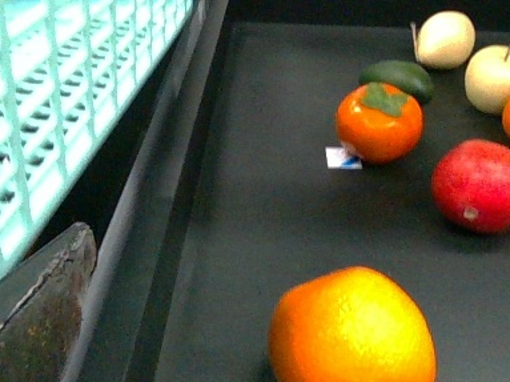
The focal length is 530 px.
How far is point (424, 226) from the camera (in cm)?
50.8
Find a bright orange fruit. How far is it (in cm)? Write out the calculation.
Pixel: (350, 336)
Endpoints: (270, 331), (432, 339)
Span in pixels = sqrt((432 - 270)^2 + (339 - 331)^2) = 162 px
Actual span: about 10.0 cm
Depth = focal length * actual span / span in pixels = 530 * 10.0 / 162 = 32.7 cm
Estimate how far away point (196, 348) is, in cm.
39.1
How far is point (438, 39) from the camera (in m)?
0.743
